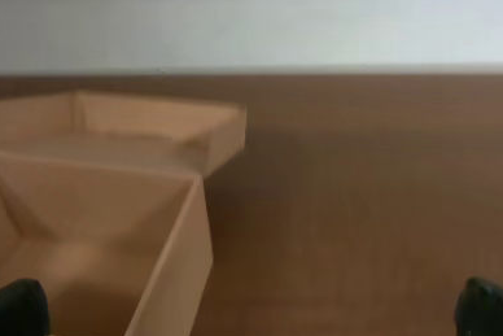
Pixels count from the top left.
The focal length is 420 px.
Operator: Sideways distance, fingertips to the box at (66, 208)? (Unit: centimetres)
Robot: left by 16.0
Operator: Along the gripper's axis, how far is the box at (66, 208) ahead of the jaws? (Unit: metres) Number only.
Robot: 0.225
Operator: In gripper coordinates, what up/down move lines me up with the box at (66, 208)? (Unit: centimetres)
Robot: down by 12.7
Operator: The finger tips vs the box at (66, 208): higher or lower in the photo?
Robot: lower
